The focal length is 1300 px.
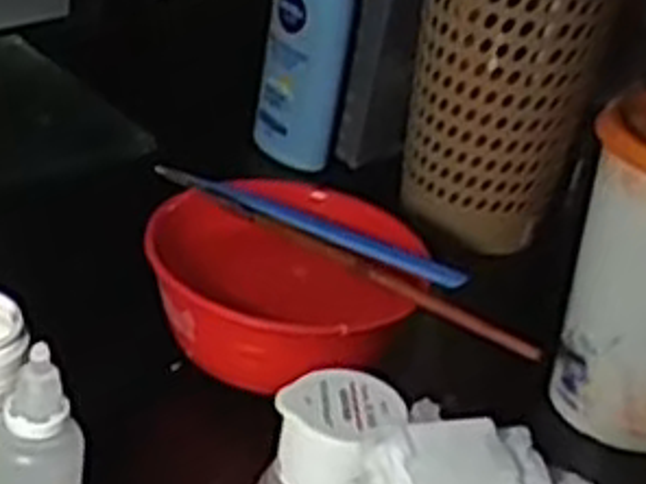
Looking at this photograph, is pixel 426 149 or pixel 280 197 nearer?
pixel 280 197

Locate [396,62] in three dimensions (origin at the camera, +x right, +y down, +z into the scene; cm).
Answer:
(3.7, -9.0, 65.5)

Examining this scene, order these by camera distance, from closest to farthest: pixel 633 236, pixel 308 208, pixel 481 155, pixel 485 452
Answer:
pixel 485 452, pixel 633 236, pixel 308 208, pixel 481 155

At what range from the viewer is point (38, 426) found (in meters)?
0.39

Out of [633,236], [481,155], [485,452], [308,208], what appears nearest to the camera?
[485,452]

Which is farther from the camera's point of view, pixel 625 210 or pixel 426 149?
pixel 426 149

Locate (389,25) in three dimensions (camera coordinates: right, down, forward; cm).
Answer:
(3.3, -10.8, 64.9)

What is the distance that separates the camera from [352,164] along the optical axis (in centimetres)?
69.3

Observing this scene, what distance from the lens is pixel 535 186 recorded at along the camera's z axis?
0.63 m

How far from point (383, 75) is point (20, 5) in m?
0.27

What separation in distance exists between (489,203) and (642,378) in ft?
0.48

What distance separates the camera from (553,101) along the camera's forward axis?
59.9 centimetres

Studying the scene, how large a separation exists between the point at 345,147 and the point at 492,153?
0.11 m

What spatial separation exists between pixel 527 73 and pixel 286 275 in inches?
6.01

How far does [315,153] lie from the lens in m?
0.67

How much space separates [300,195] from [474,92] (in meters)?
0.11

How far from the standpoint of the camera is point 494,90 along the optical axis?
1.922 ft

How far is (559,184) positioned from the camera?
630 mm

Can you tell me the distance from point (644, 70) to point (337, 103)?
0.15 meters

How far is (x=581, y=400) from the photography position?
519 mm

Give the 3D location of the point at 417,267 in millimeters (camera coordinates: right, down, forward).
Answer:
(36, 10, 505)

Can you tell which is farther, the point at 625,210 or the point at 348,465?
the point at 625,210

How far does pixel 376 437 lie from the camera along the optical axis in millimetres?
364
